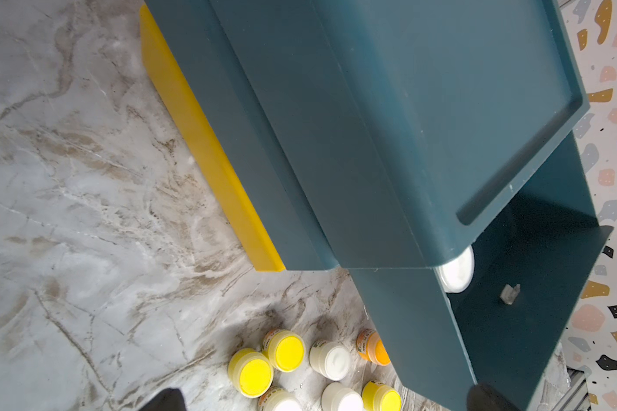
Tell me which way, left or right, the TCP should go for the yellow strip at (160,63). left
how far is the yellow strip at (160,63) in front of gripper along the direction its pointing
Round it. 19 cm
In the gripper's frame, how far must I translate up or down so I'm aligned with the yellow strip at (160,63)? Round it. up by 10 cm
